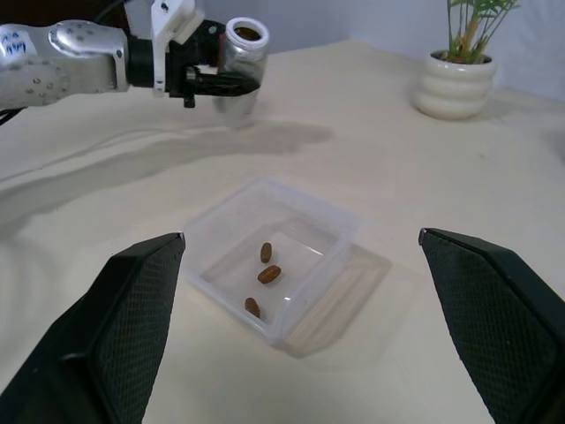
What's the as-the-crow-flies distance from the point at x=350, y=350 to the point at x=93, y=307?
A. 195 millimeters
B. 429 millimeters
A
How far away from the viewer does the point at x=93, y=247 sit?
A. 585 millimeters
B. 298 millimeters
B
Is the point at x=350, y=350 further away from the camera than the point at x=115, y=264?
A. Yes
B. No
A
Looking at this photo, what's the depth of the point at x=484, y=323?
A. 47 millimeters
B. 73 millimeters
B
